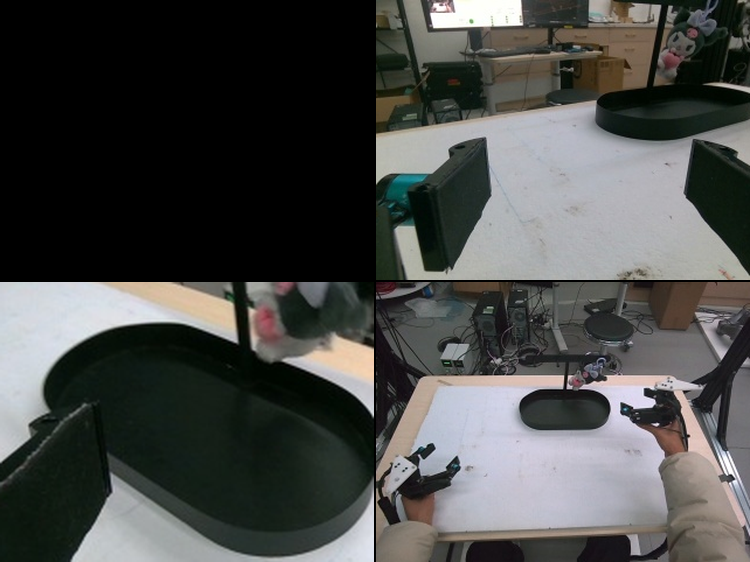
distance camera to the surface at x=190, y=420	14in
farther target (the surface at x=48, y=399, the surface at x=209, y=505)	The surface at x=48, y=399
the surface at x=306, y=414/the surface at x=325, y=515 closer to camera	The surface at x=325, y=515
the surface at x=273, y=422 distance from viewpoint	13in
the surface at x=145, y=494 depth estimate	12in
